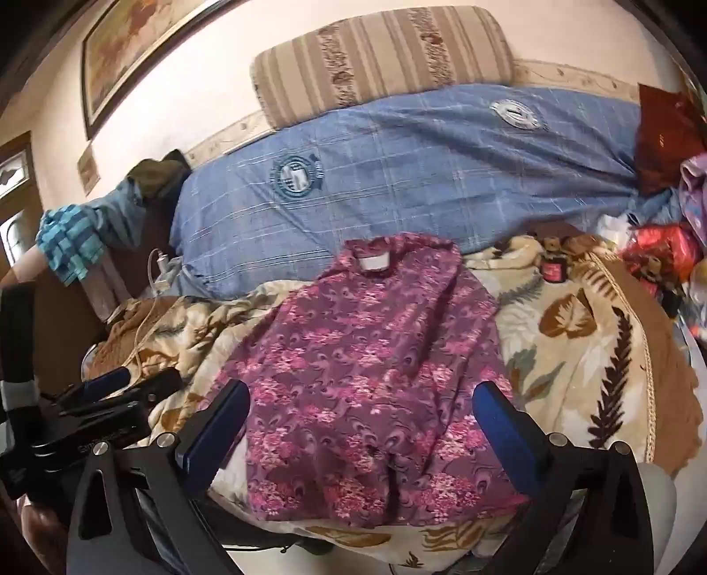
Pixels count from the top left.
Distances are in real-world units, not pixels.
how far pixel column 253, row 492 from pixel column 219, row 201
74.6 centimetres
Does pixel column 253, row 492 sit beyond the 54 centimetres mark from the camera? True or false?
false
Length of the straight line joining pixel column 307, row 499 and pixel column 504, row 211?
62.8 centimetres
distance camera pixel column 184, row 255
75.5 centimetres
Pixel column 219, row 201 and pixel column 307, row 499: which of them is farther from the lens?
pixel column 219, row 201
